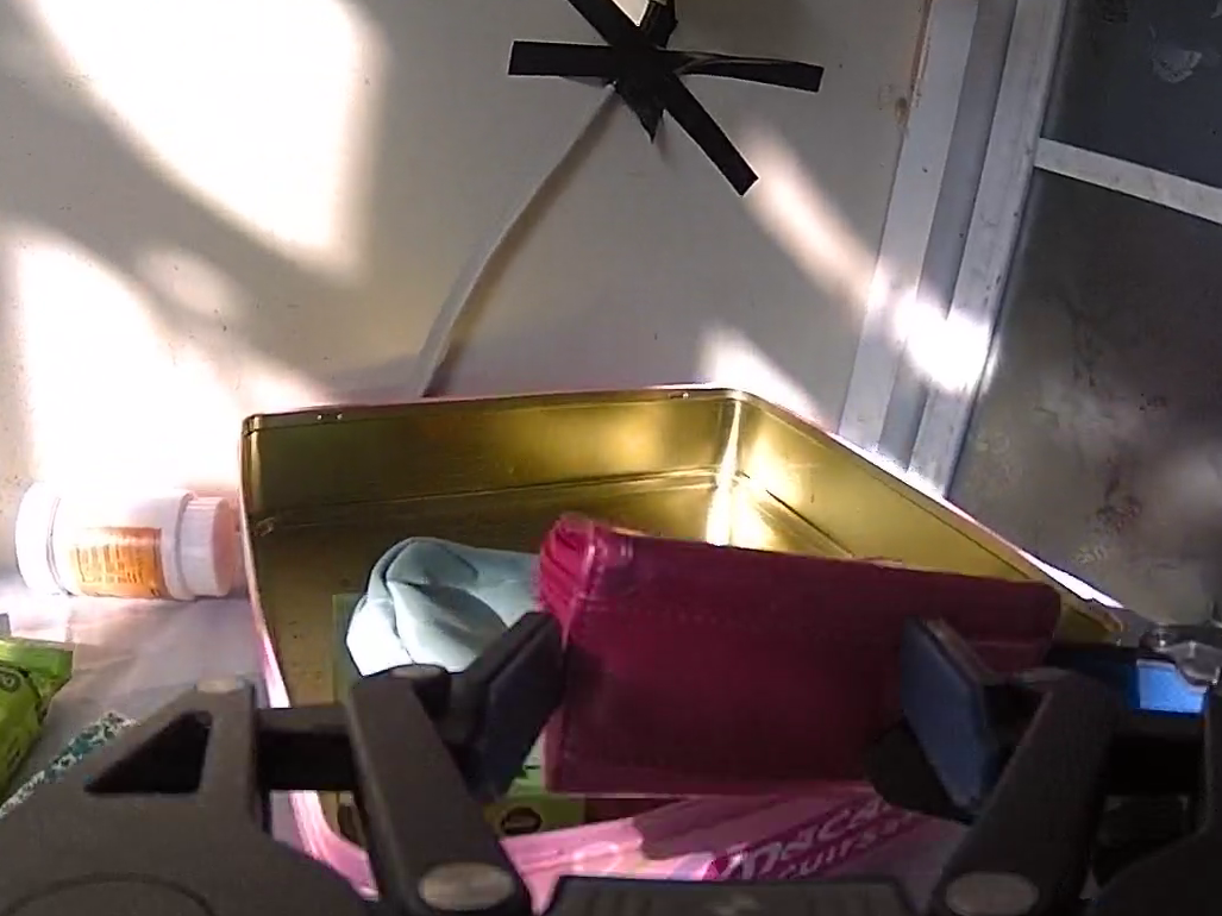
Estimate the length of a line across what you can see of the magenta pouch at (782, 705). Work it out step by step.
Physical size ≈ 4.1 cm
Endpoints: (770, 791), (805, 555)
Apparent size = sqrt((805 - 770)^2 + (791 - 555)^2) = 239 px
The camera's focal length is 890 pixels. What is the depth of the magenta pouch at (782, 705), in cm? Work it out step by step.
Distance = focal length * physical size / apparent size = 890 * 4.1 / 239 = 15.3 cm
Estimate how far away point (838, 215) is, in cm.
64.3
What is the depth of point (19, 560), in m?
0.31
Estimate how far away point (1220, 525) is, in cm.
55.8
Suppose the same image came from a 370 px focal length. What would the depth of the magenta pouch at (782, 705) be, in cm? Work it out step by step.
Distance = focal length * physical size / apparent size = 370 * 4.1 / 239 = 6.3 cm
